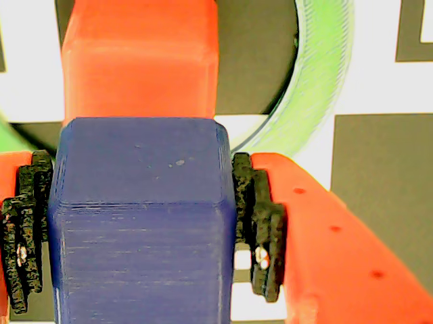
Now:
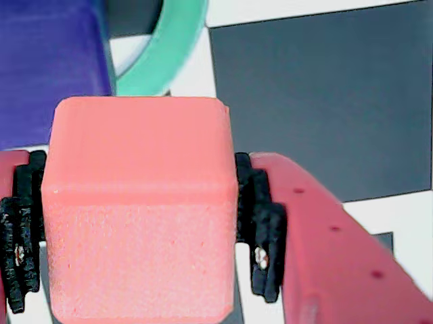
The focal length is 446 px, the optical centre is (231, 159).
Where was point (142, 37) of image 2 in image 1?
[256, 114]
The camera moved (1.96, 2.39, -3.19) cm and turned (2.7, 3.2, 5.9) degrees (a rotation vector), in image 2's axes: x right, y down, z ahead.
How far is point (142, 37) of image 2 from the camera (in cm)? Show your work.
In image 1: (256, 114)
Lens distortion: small
With the camera's turn undone = (256, 114) rotated by (-2.7, -3.2, -5.9) degrees = (227, 134)
Disparity in y = 134 − 37 = 97 px
Pixels from centre = 134 − 159 = -25 px
Depth = (focal length × move down − pixels from centre × move ahead) ÷ disparity = (446 × 2.39 − (-25) × (-3.19)) ÷ 97 = (1065.94 − 79.75) ÷ 97 = 986.19 ÷ 97 = 10.2 cm
